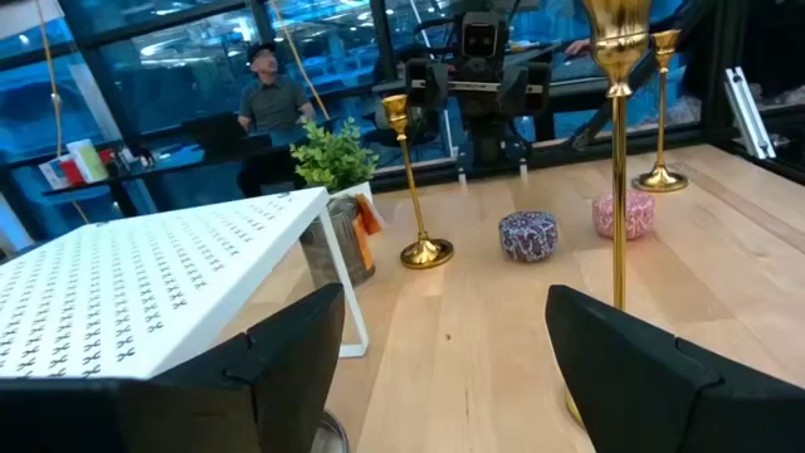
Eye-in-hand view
Is the hand placed to the right of the gold candle stick holder at (616, 23)? Format: JSON
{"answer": false}

What horizontal direction, left or right, takes the gold candle stick holder at (616, 23) to the tall shiny gold metal candlestick at (429, 252) in this picture? Format: JSON
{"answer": "left"}

Should the gripper move down or up in the image if it needs to back off from the gold candle stick holder at (616, 23)? Format: JSON
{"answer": "down"}

Relative to where the tall shiny gold metal candlestick at (429, 252) is in the frame, is the gold candle stick holder at (616, 23) up or down? Format: JSON
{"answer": "up"}

